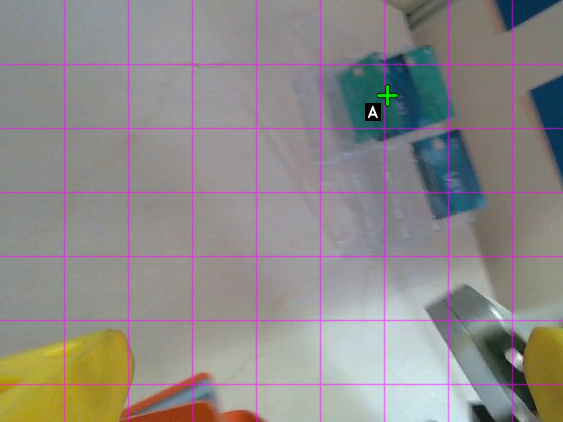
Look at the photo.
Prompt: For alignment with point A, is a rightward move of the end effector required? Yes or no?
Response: Yes.

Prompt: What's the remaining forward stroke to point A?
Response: 342 mm.

